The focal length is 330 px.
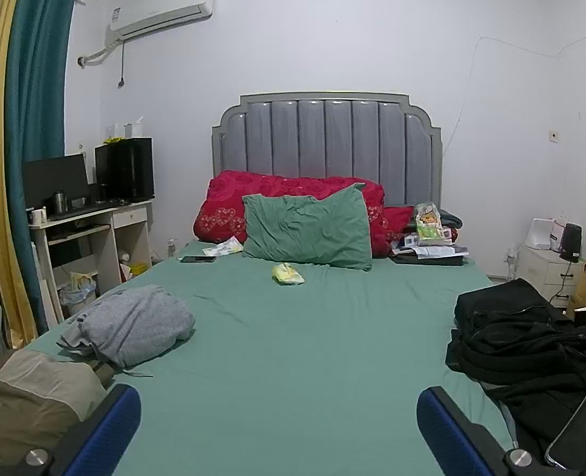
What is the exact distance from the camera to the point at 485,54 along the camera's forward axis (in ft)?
6.54

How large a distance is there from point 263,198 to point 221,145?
0.81m

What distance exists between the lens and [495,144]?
84.60 inches

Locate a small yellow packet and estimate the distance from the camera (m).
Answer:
[286, 275], 1.275 m

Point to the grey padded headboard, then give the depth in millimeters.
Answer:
(325,131), 2117 millimeters

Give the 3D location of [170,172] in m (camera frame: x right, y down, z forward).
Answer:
(-0.950, -0.543, 2.443)

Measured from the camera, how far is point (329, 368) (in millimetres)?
713

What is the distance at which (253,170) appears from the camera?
2.28 meters

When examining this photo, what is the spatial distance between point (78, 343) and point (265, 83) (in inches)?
82.96

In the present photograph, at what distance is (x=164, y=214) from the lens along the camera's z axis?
250.0cm

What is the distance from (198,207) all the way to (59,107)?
1400 mm

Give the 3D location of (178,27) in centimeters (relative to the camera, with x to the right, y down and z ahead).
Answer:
(-88.7, -180.3, 220.9)

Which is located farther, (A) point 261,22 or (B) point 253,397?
(A) point 261,22

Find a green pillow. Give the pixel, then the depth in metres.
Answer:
(309, 232), 1.490 metres

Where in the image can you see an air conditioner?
(159, 8)

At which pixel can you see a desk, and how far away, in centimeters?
(90, 232), 188.5 centimeters

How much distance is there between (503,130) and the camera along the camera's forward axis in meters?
2.11

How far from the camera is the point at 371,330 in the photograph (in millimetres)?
894

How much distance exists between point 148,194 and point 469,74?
261.1 cm

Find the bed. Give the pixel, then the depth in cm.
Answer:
(283, 414), 55.4 cm

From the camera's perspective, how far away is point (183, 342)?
0.80 metres

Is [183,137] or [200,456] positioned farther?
[183,137]

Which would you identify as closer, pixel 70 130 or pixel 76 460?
pixel 76 460
